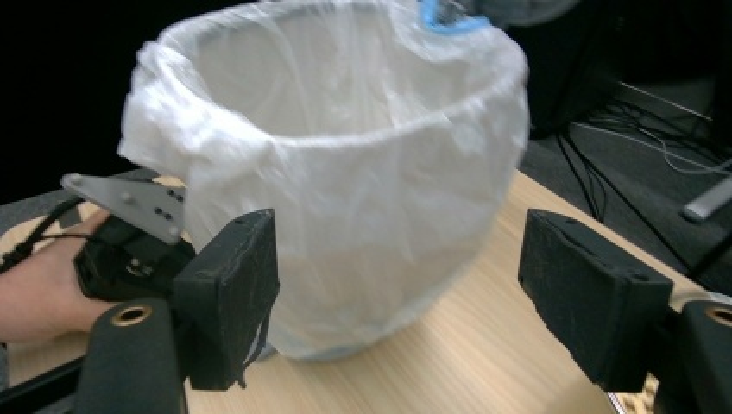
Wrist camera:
**Is it more than 0.89m from the camera to point [681, 97]?**
yes

**Who's closer to the camera, point [454, 142] or point [57, 166]? Reply in plain English.**
Point [454, 142] and point [57, 166] differ in depth, and the closer of them is point [454, 142].

**Pick the farther one: point [612, 131] or point [382, 149]. Reply in plain English.**
Between point [612, 131] and point [382, 149], the greater distance from the camera belongs to point [612, 131].

